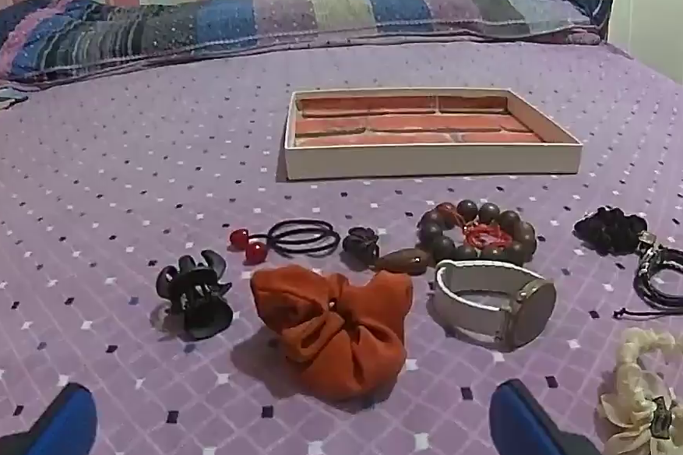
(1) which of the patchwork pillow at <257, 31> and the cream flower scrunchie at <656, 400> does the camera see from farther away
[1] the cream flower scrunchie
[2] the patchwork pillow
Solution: 2
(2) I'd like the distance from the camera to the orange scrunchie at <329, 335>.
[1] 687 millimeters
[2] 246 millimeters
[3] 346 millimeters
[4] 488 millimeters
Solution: 2
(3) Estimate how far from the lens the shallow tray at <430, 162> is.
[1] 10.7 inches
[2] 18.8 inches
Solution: 2
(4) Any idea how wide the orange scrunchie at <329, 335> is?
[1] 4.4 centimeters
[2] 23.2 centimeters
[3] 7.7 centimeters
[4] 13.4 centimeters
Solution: 3
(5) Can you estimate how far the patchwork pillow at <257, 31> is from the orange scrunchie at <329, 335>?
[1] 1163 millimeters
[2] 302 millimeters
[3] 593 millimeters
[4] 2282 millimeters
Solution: 1
